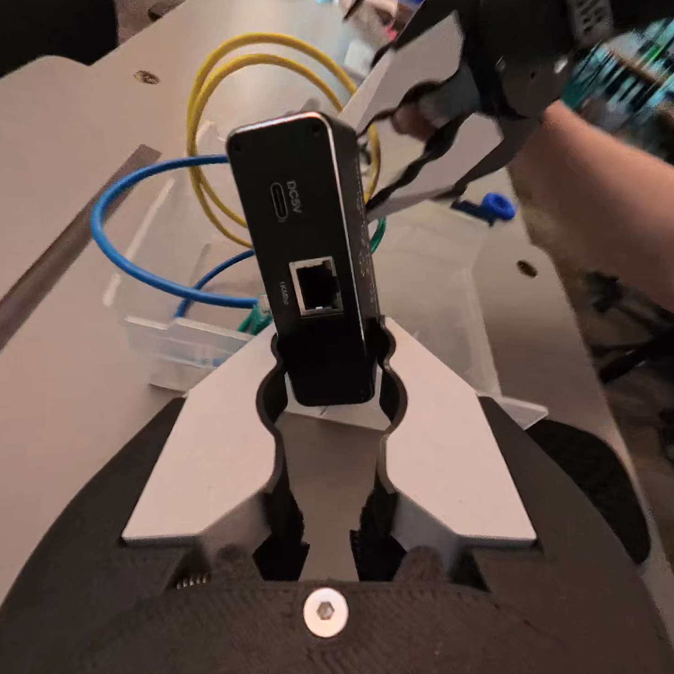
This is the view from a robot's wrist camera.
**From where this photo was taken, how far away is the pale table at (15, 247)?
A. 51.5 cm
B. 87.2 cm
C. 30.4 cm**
C

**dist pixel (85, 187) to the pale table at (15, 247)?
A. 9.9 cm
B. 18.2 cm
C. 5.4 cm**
A

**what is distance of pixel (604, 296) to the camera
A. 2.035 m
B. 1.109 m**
A

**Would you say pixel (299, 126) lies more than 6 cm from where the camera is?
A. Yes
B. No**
A

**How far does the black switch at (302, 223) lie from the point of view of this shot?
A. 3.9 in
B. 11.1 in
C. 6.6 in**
A

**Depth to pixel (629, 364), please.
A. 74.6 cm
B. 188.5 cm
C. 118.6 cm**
A

